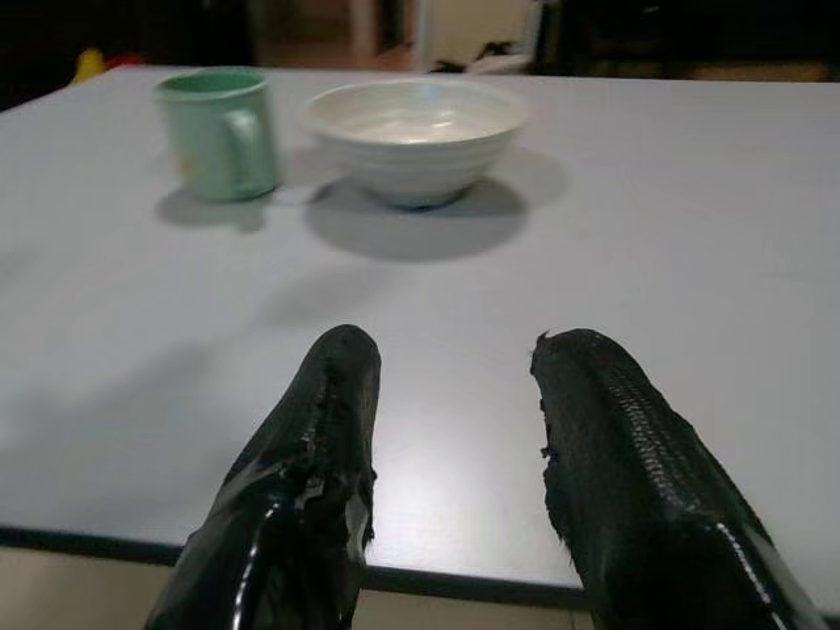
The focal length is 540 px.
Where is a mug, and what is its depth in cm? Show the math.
Location: (222, 131)
Edge pixels: (171, 143), (271, 128)
Size in pixels = √((271 − 171)² + (143 − 128)²) = 101 px
True size ≈ 7.1 cm
Depth = focal length × true size / size in pixels = 540 × 7.1 / 101 = 38.0 cm
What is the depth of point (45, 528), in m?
0.194
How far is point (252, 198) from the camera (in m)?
0.408
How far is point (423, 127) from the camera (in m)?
0.442
